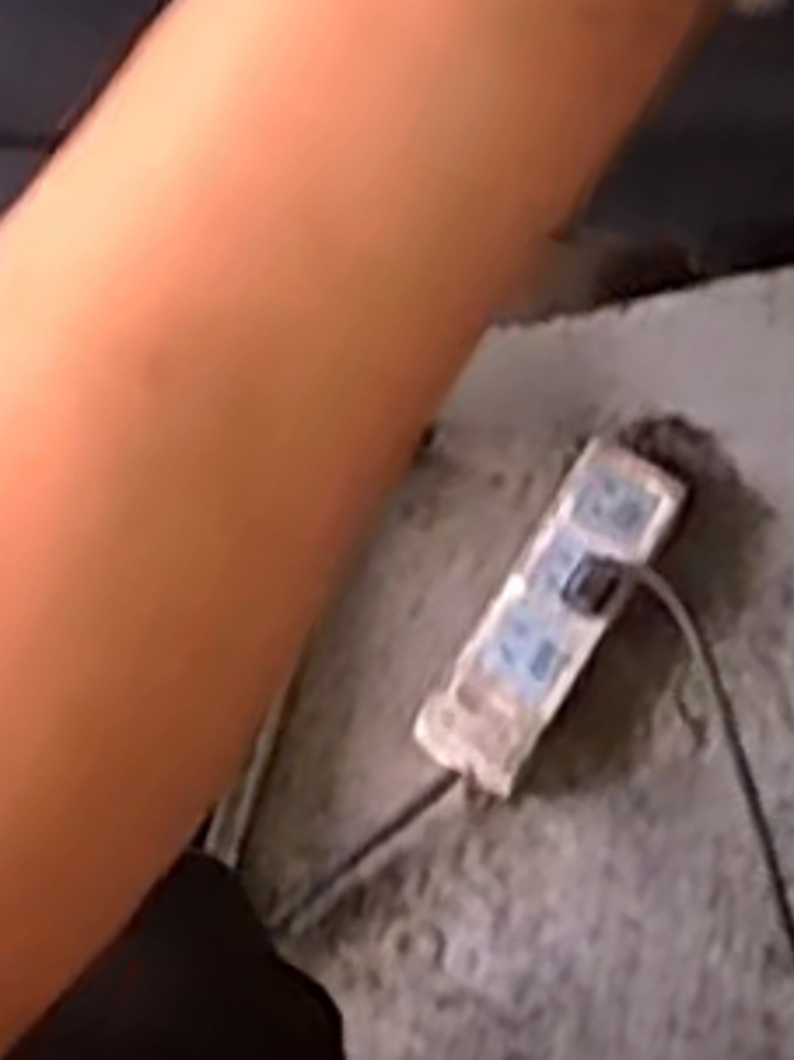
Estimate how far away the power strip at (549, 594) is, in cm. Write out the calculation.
Edges: (646, 457), (449, 770)
Actual size ≈ 16.9 cm
Apparent size = √((646 − 449)² + (770 − 457)²) = 370 px
Focal length ≈ 2010 px
Depth = focal length × actual size / apparent size = 2010 × 16.9 / 370 = 91.8 cm
